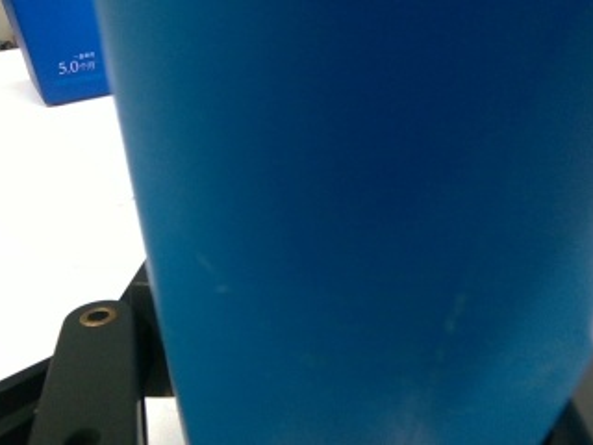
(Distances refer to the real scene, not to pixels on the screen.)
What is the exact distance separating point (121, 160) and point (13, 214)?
7.9 cm

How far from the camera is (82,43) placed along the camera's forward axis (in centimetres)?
33.7

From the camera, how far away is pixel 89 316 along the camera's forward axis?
0.081 metres

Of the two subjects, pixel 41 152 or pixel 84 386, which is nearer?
pixel 84 386

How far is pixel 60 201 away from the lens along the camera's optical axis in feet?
0.777

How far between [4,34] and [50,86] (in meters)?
2.600

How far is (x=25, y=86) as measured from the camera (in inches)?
15.40

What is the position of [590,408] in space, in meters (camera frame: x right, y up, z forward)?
(0.045, -0.029, 0.066)

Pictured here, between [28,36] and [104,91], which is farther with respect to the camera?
[104,91]

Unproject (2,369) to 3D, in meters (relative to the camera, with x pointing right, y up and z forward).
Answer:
(-0.115, -0.058, 0.148)

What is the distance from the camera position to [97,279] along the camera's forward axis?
18.9cm

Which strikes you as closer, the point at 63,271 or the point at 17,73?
the point at 63,271

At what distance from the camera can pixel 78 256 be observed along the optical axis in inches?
7.86

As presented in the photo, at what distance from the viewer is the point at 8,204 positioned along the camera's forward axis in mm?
231

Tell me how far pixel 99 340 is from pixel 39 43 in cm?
34.9

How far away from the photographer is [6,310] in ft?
0.558

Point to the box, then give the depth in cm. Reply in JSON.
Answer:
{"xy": [60, 45], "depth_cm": 32.9}
